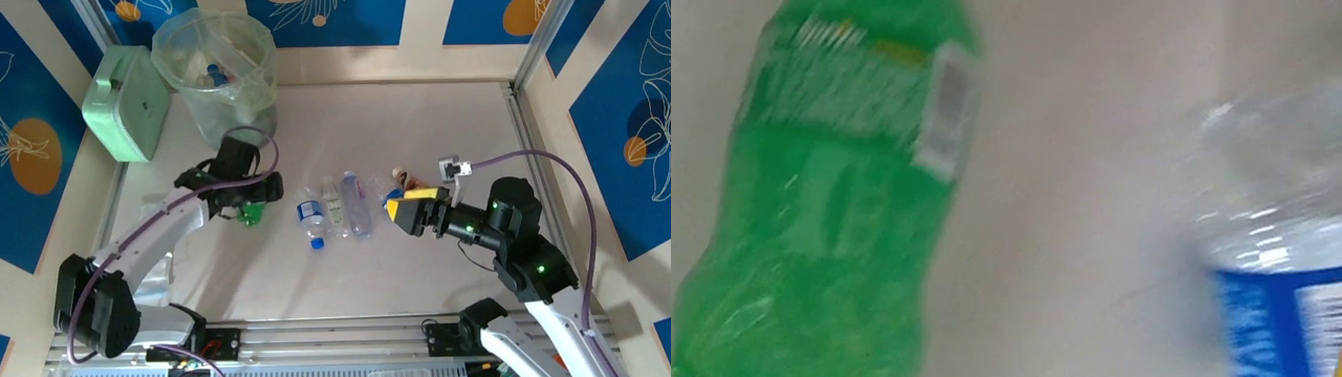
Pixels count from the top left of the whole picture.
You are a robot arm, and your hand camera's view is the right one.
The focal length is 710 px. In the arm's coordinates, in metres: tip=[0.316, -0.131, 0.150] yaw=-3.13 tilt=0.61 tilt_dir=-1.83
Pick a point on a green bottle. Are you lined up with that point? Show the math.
Green bottle: at (837, 253)
Spot straight below the gripper: (916, 297)
Offset right in the image: about -0.018 m
Offset up in the image: about 0.010 m
Image right, in the arm's axes = (cos(yaw), sin(yaw)) = (cos(-3.13), sin(-3.13)) = (-1.000, -0.012)
Image up, in the arm's axes = (-sin(yaw), cos(yaw)) = (0.012, -1.000)
Move = offset right * image right + offset up * image up = -0.018 * (-1.000, -0.012) + 0.010 * (0.012, -1.000) = (0.018, -0.010) m
Target = tip + move = (0.316, -0.131) + (0.018, -0.010) = (0.334, -0.141) m
Length of the move = sqrt(0.018^2 + (-0.010)^2) = 0.021 m
Lined up (within 0.02 m)? 0.021 >= 0.02, so no
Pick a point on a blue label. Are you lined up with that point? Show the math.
Blue label: at (1315, 307)
Spot straight below the gripper: (916, 297)
Offset right in the image: about 0.104 m
Offset up in the image: about -0.006 m
Image right, in the arm's axes = (cos(yaw), sin(yaw)) = (cos(-3.13), sin(-3.13)) = (-1.000, -0.012)
Image up, in the arm's axes = (-sin(yaw), cos(yaw)) = (0.012, -1.000)
Move = offset right * image right + offset up * image up = 0.104 * (-1.000, -0.012) + (-0.006) * (0.012, -1.000) = (-0.104, 0.005) m
Target = tip + move = (0.316, -0.131) + (-0.104, 0.005) = (0.212, -0.126) m
Length of the move = sqrt((-0.104)^2 + 0.005^2) = 0.104 m
Lined up (within 0.02 m)? 0.104 >= 0.02, so no
